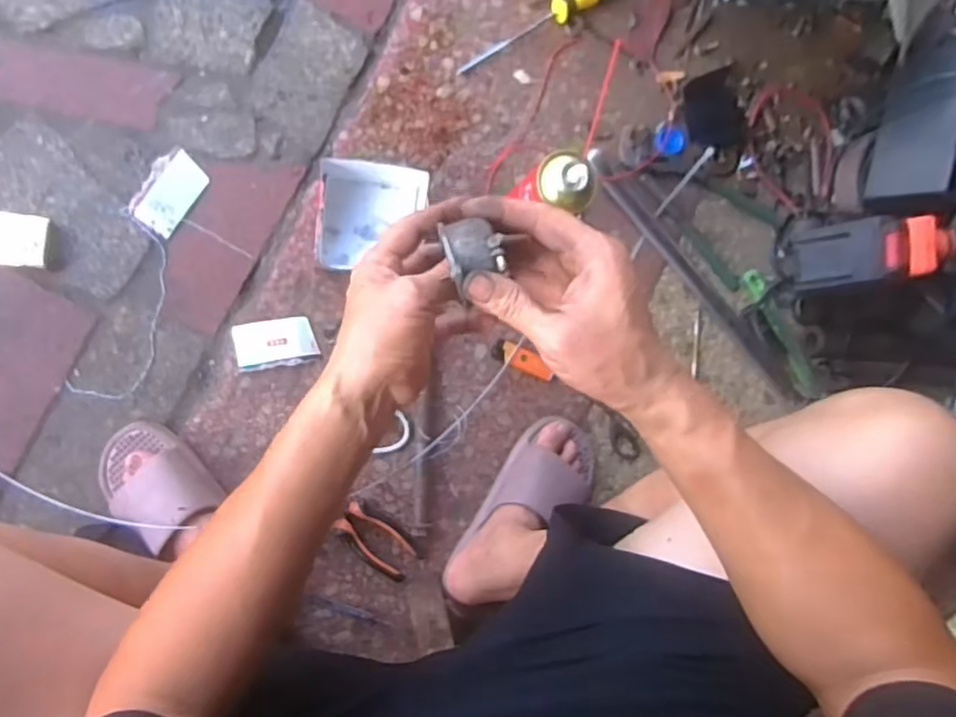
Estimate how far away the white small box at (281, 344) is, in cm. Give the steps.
Opposite edges: (233, 349), (315, 336)
Actual size ≈ 9.7 cm
Apparent size = √((315 − 233)² + (349 − 336)²) = 83 px
Focal length ≈ 640 px
Distance = focal length × actual size / apparent size = 640 × 9.7 / 83 = 74.8 cm
